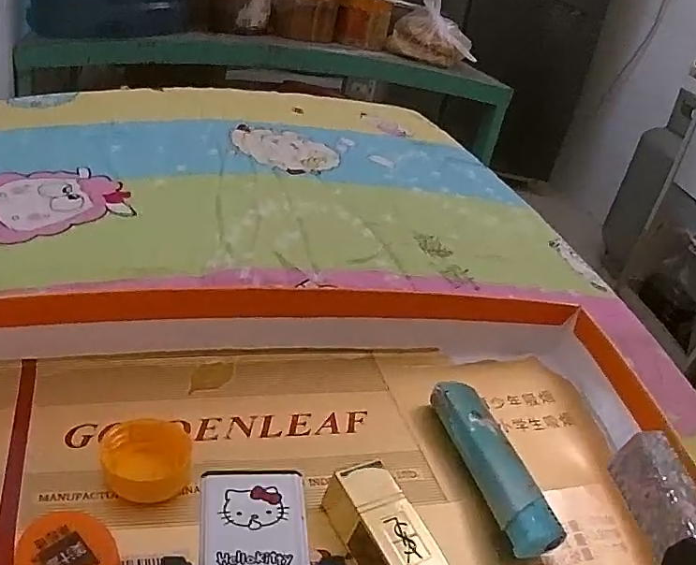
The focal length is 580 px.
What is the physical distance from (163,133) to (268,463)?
0.35 m

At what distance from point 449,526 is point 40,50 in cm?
83.0

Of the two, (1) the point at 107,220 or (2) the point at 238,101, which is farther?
(2) the point at 238,101

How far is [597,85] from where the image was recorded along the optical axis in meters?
2.08

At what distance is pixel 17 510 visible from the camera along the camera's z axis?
146 mm

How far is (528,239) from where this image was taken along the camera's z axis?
0.43 m

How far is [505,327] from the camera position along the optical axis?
0.28m

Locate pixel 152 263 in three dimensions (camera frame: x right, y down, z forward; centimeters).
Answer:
(-10.0, -1.2, 28.6)

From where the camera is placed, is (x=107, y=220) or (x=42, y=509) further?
(x=107, y=220)

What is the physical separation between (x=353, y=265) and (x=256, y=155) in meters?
0.16

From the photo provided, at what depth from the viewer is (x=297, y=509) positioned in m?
0.12

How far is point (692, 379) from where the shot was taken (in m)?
1.21

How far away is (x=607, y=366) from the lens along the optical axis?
0.26m

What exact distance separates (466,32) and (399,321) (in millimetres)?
1816

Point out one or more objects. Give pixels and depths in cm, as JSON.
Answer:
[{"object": "orange lid", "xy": [66, 563], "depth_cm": 12.4}, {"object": "teal lighter", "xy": [497, 470], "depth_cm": 19.6}, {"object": "gold YSL lipstick box", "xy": [399, 554], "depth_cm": 15.0}, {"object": "floral box", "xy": [661, 488], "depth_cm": 15.8}]

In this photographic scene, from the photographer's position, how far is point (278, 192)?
1.277ft

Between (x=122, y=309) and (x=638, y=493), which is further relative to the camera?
(x=122, y=309)

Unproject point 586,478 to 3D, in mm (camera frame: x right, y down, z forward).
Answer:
(106, 78, 224)
